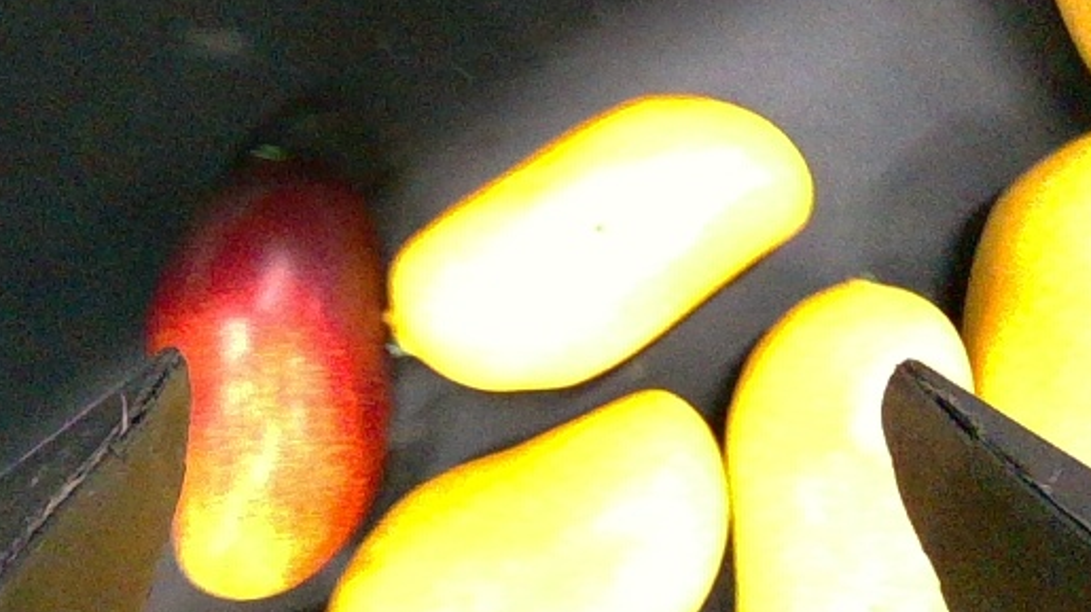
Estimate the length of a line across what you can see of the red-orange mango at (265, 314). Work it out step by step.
True size ≈ 11.9 cm
Edges: (253, 160), (287, 588)
Size in the image = √((287 − 253)² + (588 − 160)²) = 429 px
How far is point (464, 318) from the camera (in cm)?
22.1
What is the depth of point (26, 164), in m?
0.275
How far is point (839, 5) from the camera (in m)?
0.271
